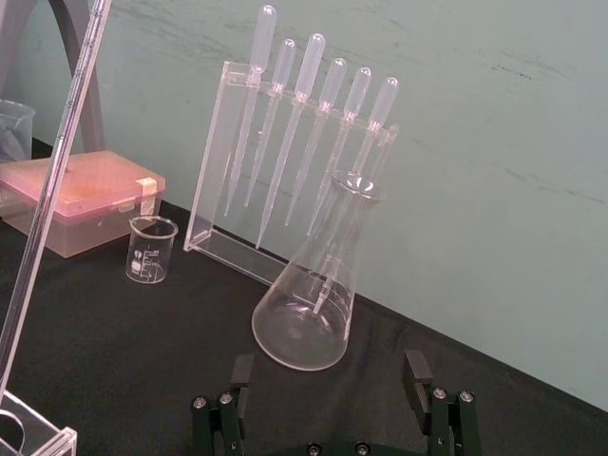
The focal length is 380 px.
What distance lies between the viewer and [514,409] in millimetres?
339

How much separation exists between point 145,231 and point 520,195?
1.728ft

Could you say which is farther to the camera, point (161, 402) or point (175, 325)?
point (175, 325)

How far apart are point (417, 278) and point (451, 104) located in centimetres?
29.4

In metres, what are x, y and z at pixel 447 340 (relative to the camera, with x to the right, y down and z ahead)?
(0.150, 0.114, 0.398)

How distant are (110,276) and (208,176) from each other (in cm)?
12.7

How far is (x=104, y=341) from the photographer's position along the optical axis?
265 mm

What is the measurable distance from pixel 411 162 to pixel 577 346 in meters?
0.408

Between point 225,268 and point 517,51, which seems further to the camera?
point 517,51

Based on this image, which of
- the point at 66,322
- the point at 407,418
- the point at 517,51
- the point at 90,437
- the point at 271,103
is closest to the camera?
the point at 90,437

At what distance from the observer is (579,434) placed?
13.30 inches

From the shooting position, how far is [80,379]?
0.235 metres

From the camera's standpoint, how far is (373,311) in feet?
1.332

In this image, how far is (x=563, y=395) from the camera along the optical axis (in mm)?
377

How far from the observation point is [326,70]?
604 mm

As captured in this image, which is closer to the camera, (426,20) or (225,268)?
(225,268)

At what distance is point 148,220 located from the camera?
0.334 meters

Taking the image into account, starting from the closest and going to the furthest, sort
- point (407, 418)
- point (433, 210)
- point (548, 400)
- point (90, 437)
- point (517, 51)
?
point (90, 437) < point (407, 418) < point (548, 400) < point (517, 51) < point (433, 210)

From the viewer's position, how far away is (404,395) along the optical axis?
31.3 centimetres

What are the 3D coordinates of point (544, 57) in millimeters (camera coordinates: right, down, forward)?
(322, -240, 503)

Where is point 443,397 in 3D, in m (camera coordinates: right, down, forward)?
(0.053, 0.065, 0.147)

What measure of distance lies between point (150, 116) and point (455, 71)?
56.7cm

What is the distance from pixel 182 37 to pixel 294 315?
59.2cm
